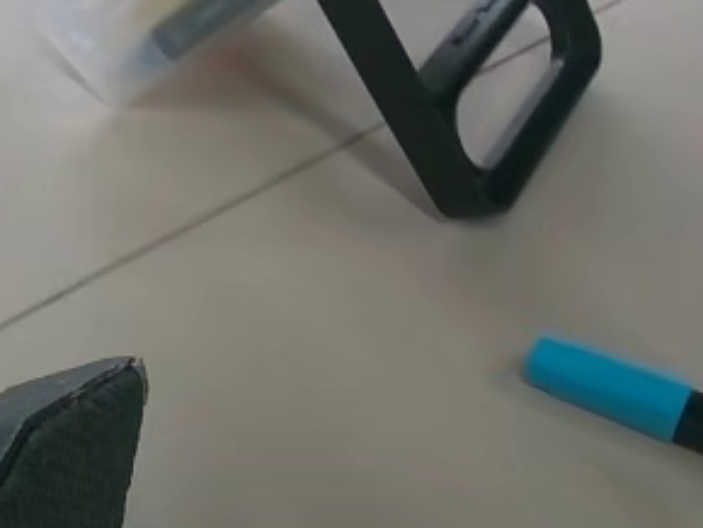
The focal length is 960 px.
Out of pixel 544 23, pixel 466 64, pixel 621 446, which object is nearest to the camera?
pixel 621 446

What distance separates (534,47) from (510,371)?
4.72 inches

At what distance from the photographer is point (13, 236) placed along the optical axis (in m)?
0.243

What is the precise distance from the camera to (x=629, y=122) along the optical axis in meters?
0.256

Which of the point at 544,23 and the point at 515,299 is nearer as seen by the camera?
the point at 515,299

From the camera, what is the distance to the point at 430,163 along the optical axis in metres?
0.228

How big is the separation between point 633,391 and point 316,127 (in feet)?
0.392

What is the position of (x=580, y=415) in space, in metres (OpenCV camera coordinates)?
(0.046, 0.031, 0.189)

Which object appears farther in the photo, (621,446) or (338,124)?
(338,124)

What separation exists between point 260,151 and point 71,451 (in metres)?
0.186

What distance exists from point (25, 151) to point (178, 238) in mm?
59

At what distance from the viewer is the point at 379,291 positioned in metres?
0.220

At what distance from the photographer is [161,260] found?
0.234 meters

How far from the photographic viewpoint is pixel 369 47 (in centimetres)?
21.4

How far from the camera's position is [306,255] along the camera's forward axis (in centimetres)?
23.0

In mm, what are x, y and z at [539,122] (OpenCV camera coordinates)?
(48, -36, 247)

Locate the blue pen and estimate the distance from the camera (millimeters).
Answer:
[672,408], 183 millimeters

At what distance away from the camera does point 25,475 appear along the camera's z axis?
71mm
